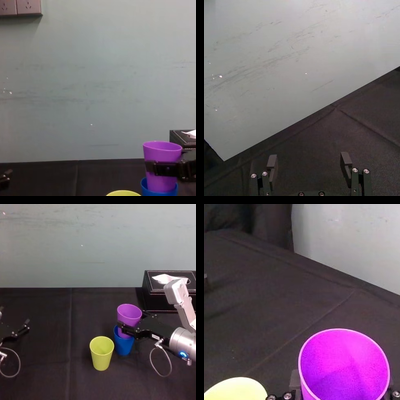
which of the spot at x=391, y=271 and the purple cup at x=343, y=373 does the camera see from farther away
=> The spot at x=391, y=271 is further away.
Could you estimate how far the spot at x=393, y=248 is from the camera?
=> Roughly 71.0 cm from the viewpoint.
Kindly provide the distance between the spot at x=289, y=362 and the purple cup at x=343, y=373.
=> ~17.4 cm
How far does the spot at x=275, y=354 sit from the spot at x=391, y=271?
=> Roughly 54.4 cm in a straight line.
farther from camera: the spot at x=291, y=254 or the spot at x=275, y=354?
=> The spot at x=291, y=254 lies farther out.
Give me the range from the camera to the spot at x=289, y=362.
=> I'd estimate 34.6 cm.
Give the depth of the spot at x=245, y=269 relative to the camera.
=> Roughly 58.9 cm from the viewpoint.
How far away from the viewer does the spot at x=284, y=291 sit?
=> Roughly 49.7 cm.
